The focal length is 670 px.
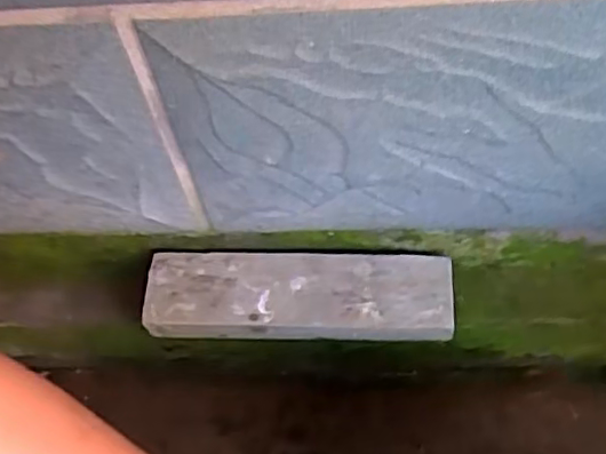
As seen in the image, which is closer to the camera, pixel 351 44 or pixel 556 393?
pixel 351 44

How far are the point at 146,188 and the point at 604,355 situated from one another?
39.1cm

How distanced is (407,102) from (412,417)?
298 millimetres

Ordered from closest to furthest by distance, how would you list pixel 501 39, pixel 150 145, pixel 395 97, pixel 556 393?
pixel 501 39 → pixel 395 97 → pixel 150 145 → pixel 556 393

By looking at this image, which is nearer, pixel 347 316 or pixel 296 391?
pixel 347 316

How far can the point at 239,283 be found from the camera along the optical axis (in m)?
0.540

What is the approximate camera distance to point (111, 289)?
601 millimetres

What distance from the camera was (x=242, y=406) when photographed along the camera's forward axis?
60.6 centimetres

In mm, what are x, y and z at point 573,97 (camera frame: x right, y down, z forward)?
(166, -79, 394)

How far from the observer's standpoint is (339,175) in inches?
18.74

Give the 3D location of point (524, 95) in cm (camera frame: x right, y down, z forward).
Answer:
(13.6, -8.1, 39.8)

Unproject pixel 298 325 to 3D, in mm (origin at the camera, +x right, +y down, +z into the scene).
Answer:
(-2, 75, 523)

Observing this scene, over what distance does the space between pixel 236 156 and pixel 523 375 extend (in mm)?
309

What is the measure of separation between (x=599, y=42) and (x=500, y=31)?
57mm

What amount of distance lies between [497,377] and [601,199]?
192mm

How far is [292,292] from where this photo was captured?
0.533 m

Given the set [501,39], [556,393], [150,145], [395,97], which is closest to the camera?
[501,39]

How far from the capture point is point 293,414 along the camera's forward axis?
58.9 centimetres

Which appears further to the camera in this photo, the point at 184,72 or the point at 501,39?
the point at 184,72

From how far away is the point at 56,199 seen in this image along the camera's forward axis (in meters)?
0.532

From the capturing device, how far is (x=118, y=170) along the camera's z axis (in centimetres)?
50.0

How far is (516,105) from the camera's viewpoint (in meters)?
0.405

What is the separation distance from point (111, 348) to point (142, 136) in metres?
0.231
